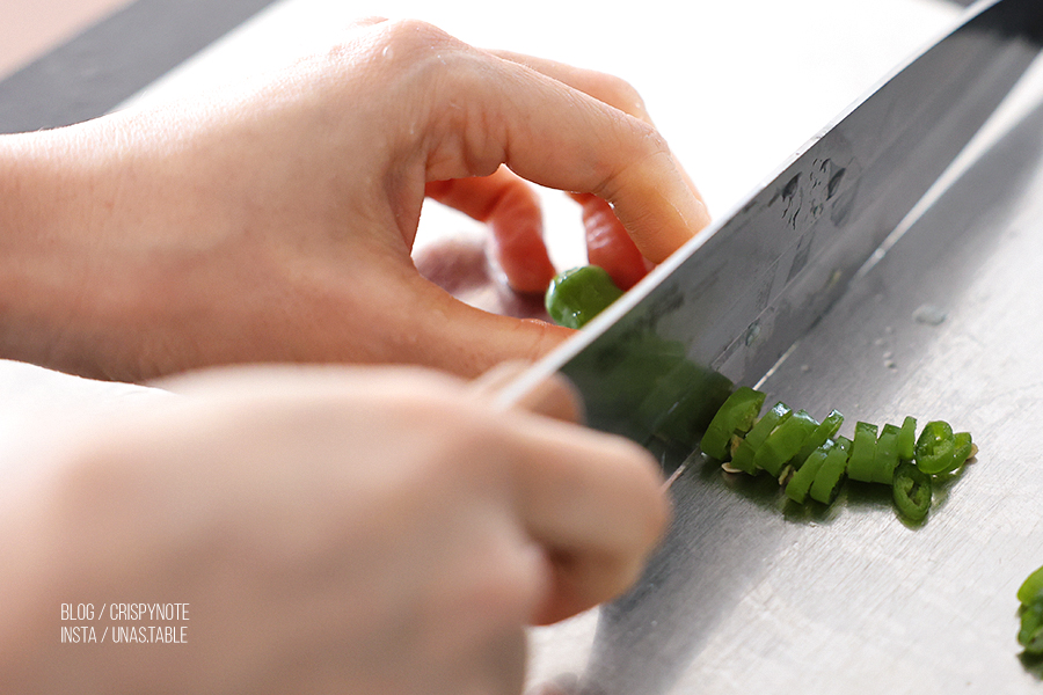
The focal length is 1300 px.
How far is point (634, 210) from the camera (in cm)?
24.9
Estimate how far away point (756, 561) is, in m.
0.227
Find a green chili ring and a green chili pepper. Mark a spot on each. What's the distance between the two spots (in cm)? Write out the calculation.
Green chili ring: at (731, 422), depth ≈ 23.8 cm
Green chili pepper: at (580, 295), depth ≈ 26.1 cm
Offset across the image ≈ 3.6 cm
Depth offset = 26.1 - 23.8 = 2.3 cm
Total distance = √(offset across the image² + depth offset²) = √(3.6² + 2.3²) = 4.3 cm
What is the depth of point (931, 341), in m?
0.265
